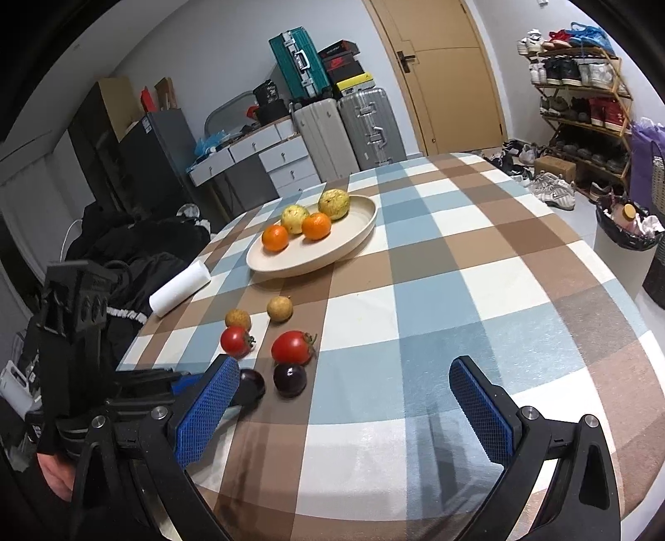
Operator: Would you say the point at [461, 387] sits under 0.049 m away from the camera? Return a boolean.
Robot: False
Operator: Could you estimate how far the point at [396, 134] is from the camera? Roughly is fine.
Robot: Roughly 156 cm from the viewpoint.
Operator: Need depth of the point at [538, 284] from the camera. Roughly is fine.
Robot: Roughly 19 cm from the viewpoint.
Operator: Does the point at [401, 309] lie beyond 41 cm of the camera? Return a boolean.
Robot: False
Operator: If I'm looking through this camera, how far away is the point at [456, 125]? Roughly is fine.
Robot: The depth is 193 cm.
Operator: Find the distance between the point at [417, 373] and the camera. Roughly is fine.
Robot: Roughly 17 cm from the viewpoint.
